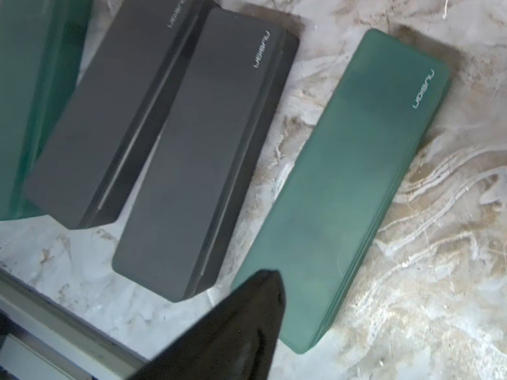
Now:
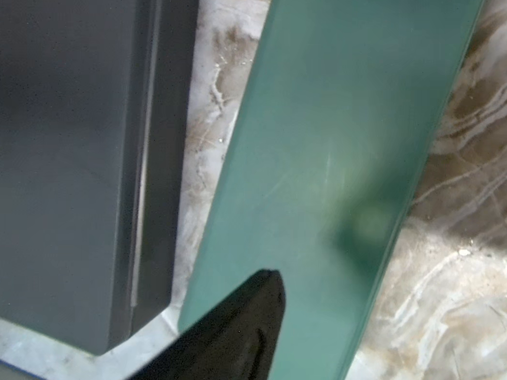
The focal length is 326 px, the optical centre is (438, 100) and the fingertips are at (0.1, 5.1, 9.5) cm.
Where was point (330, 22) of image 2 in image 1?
[351, 125]
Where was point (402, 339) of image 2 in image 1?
[359, 322]
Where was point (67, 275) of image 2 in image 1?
[170, 249]
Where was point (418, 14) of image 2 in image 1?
[393, 127]
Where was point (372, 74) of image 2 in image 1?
[367, 154]
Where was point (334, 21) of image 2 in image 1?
[353, 125]
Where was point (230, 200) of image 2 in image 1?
[274, 222]
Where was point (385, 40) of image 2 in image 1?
[376, 138]
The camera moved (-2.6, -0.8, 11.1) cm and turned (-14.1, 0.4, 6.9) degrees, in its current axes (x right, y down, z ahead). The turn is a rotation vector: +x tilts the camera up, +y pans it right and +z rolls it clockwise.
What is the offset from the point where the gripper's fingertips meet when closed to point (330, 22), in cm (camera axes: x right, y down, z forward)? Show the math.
Match in image 1: (351, 125)
Lens distortion: small, but non-square pixels can throw off triangulation
Estimated depth ~ 11.0 cm
Right of the camera ~ -3.7 cm
Down from the camera ~ -2.4 cm
Offset = (right, down, depth) - fingertips = (-3.7, -2.4, 11.0) - (0.1, 5.1, 9.5) = (-3.8, -7.5, 1.5) cm
Between the fingers? no
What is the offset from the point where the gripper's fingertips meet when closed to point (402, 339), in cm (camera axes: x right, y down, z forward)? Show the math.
Match in image 1: (359, 322)
Lens distortion: small
Without the rotation = (359, 322) rotated by (14.1, -0.4, -6.9) degrees = (386, 227)
Disparity in y = 227 - 339 = -112 px
Pixels from centre = 227 - 100 = 127 px
Depth = (focal length * move down - pixels from centre * move ahead) / disparity = (326 * (-0.8) - 127 * 11.1) / (-112) = (-260.8 - 1409.7) / (-112) = -1670.5 / (-112) = 14.9 cm
Right of the camera ~ -1.7 cm
Down from the camera ~ 10.2 cm
Offset = (right, down, depth) - fingertips = (-1.7, 10.2, 14.9) - (0.1, 5.1, 9.5) = (-1.8, 5.1, 5.4) cm
Between the fingers? no
